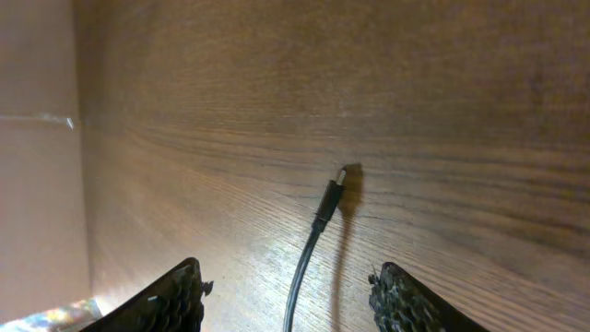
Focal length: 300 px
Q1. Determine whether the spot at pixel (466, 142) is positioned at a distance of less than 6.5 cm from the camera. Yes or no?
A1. No.

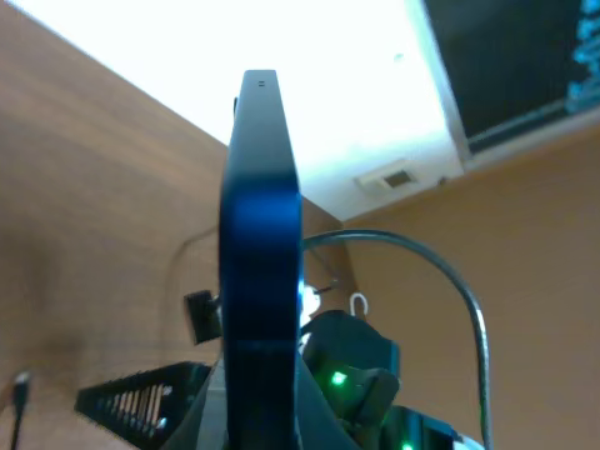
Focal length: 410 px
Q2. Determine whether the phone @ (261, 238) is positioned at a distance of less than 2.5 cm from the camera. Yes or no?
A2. No.

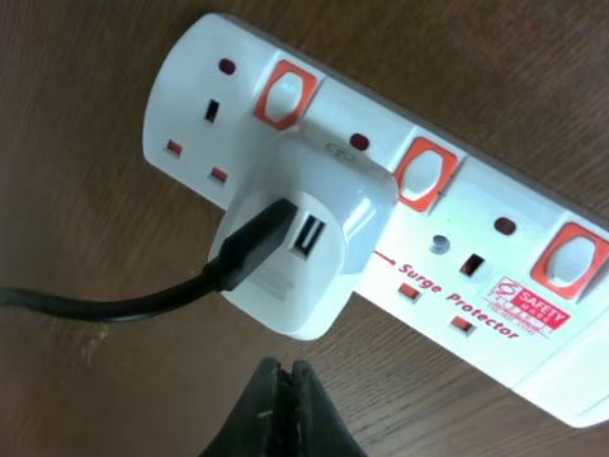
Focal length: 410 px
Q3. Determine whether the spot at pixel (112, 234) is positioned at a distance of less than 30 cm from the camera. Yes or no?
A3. Yes.

